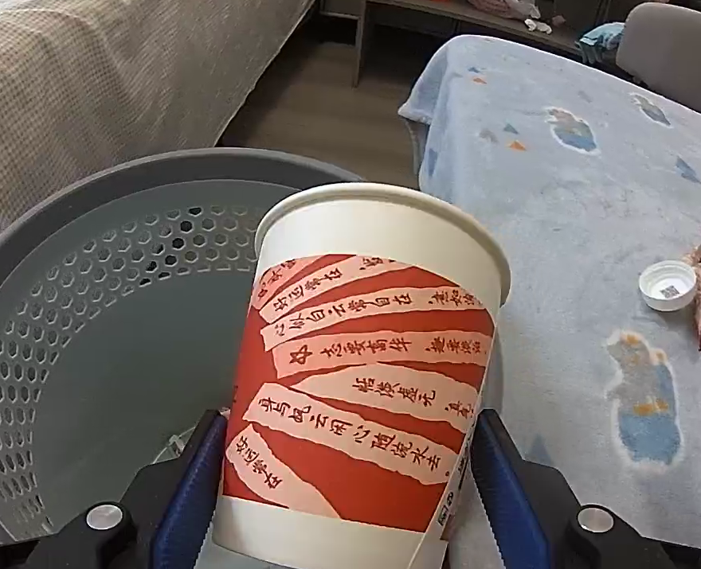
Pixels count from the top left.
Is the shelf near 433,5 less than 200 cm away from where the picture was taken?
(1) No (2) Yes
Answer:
2
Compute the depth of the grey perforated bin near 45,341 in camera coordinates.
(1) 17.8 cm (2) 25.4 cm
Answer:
2
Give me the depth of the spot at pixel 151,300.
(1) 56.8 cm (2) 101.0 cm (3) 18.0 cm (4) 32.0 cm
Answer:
4
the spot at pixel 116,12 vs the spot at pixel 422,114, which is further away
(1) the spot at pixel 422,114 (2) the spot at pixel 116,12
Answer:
1
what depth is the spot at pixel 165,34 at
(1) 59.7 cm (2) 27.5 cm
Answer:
1
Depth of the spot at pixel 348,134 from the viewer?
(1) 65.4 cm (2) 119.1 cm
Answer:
2
